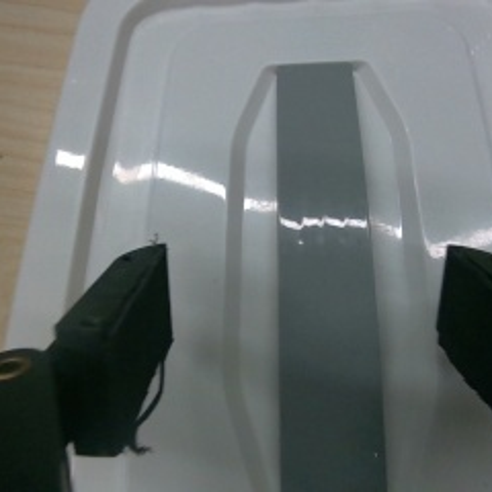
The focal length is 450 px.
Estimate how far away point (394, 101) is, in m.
0.148
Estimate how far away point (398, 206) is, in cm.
13.6
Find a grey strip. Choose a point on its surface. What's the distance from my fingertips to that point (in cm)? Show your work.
Where the fingertips would meet: at (300, 280), depth: about 11.2 cm
Grey strip: at (331, 413), depth: about 11.8 cm
Forward = object depth - fingertip depth = 11.8 - 11.2 = 0.6 cm
Right of the fingertips: about 0.9 cm
Down from the fingertips: about 3.6 cm
Distance = sqrt(forward^2 + right^2 + down^2) = sqrt(0.6^2 + 0.9^2 + 3.6^2) = 3.8 cm
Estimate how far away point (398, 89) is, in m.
0.150
